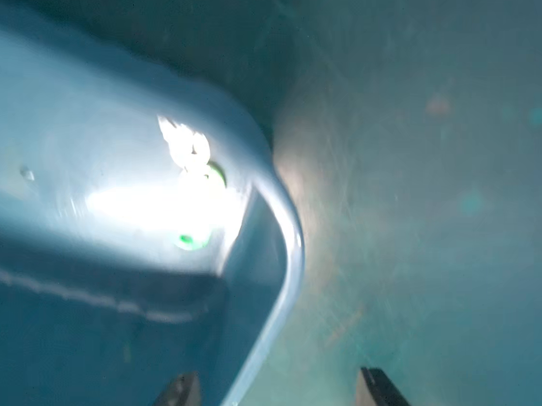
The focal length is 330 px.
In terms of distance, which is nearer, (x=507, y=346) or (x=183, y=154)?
(x=183, y=154)

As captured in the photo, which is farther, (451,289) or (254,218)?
(451,289)

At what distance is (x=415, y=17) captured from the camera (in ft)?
0.419

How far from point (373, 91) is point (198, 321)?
5.99 inches

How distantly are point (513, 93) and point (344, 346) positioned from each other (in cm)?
17.0

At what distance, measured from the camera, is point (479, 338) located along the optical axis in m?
0.223

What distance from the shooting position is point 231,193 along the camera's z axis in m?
0.162

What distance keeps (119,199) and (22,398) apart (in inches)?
3.78

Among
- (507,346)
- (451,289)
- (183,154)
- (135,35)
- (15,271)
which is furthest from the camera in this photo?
(507,346)

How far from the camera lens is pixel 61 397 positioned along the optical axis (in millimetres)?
152

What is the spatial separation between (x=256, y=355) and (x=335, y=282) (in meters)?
0.083

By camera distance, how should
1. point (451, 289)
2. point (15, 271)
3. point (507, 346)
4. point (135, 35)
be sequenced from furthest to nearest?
point (507, 346) → point (451, 289) → point (15, 271) → point (135, 35)

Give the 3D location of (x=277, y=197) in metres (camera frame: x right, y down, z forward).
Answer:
(0.002, -0.001, 0.094)

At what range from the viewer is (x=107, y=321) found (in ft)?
0.598

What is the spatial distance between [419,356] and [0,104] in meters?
0.282

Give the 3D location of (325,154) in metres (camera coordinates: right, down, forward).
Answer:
(0.026, -0.021, 0.155)

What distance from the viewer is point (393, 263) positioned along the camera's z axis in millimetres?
189

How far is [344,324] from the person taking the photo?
0.705 feet

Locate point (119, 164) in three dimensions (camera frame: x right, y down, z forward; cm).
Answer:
(-7.2, -1.7, 15.5)

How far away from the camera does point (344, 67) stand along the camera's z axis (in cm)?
13.6

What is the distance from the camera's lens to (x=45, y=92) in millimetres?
139

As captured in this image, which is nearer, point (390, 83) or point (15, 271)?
point (390, 83)

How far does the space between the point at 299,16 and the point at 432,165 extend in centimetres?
8.9
